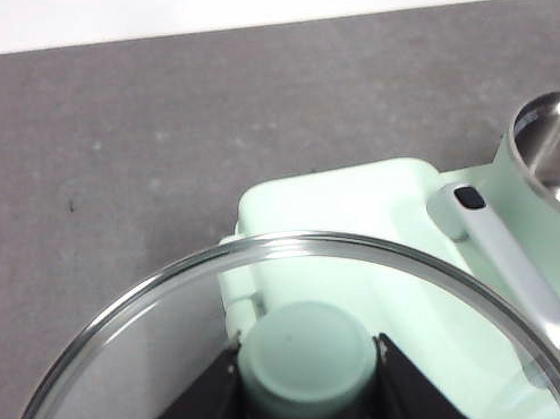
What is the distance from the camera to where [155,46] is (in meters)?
0.67

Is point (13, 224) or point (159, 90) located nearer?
point (13, 224)

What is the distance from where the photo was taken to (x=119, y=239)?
46.7cm

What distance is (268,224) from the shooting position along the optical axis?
0.36m

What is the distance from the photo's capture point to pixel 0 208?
1.599 feet

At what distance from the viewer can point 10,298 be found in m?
0.42

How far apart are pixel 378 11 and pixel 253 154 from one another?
1.165ft

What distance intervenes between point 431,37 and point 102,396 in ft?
2.23

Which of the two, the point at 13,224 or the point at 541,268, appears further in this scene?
the point at 13,224

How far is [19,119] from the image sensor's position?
57.2cm

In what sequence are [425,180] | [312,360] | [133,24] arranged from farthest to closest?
[133,24] > [425,180] > [312,360]

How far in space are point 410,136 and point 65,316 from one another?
0.39 meters

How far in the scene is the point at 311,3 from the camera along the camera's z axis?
2.360ft

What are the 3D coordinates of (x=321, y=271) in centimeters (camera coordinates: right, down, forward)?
(1.5, 2.3, 18.9)

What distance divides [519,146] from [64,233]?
0.39m

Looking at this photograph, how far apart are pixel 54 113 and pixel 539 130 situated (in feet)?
1.59

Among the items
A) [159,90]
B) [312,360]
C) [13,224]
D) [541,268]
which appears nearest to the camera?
[312,360]

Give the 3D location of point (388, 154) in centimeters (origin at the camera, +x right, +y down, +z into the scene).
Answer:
(11.7, -5.9, 55.2)

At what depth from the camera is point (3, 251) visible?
45.5cm

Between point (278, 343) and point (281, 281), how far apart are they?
7.8 centimetres

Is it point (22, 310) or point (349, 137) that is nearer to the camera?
point (22, 310)

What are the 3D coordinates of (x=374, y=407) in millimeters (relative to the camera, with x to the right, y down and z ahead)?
(18, 38, 97)

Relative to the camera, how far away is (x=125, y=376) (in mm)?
166
